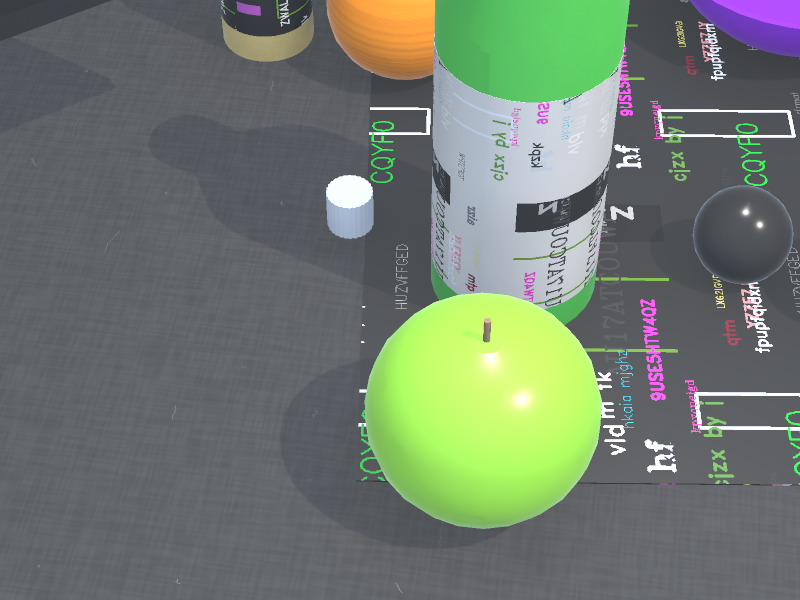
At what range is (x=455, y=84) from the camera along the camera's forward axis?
592mm

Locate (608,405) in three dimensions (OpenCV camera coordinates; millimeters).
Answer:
(80, 41, 651)

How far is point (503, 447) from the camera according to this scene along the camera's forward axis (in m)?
0.561

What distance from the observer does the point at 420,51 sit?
73.9cm

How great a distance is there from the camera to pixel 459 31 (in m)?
0.573

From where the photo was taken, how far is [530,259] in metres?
0.640

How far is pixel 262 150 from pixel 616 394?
0.655 feet

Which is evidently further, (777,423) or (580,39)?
(777,423)

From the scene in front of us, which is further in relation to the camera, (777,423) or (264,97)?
(264,97)

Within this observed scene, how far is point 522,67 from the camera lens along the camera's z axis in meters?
0.569

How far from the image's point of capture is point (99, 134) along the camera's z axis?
0.754 m

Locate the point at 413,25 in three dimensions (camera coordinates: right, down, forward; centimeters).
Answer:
(0.6, -11.9, 73.1)

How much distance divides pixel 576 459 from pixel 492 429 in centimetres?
3.6

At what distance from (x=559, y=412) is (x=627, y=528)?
0.072 metres

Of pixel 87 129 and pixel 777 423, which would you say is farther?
pixel 87 129

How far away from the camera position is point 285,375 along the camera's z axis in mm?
663

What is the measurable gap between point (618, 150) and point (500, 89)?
0.582 ft
